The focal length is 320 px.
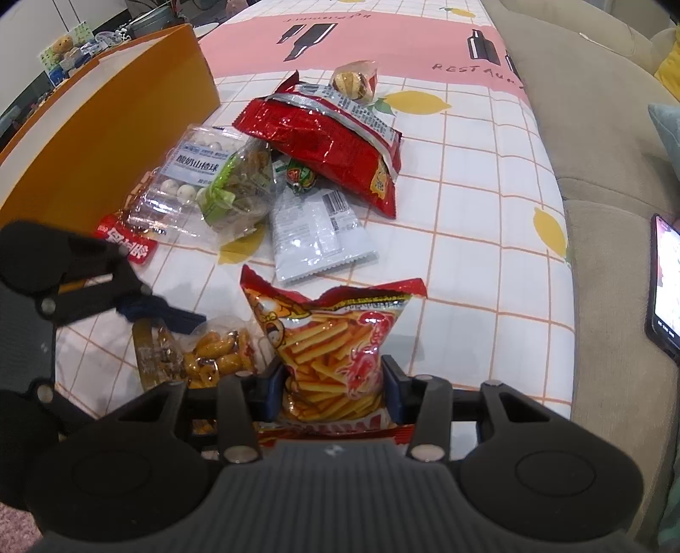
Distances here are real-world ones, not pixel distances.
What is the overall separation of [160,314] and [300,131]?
6.07 inches

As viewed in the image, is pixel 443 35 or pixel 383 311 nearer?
pixel 383 311

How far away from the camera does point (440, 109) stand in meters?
0.274

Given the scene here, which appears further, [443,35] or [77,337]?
[443,35]

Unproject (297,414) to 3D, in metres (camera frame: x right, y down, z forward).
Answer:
(-0.014, 0.047, 0.112)

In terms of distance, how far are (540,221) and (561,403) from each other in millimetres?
139

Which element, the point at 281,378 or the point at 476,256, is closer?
the point at 281,378

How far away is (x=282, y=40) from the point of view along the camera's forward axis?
399mm

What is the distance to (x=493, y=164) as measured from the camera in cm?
23.7

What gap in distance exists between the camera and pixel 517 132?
0.254 meters

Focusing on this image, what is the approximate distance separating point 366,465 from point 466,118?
319mm

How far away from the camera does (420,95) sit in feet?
0.948

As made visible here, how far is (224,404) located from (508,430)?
0.233 ft

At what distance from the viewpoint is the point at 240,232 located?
229 mm

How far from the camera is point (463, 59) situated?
323 millimetres

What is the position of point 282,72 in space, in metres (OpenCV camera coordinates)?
(-0.068, -0.279, 0.342)

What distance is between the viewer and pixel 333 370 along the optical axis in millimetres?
113

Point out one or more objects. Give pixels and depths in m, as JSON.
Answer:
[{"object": "white packet", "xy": [319, 234], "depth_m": 0.224}, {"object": "green pack", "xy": [238, 187], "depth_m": 0.213}, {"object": "checked tablecloth", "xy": [489, 213], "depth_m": 0.217}, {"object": "red foil bag", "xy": [332, 145], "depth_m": 0.210}, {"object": "small round snack", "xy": [355, 81], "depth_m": 0.265}, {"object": "orange box", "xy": [106, 128], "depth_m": 0.209}]
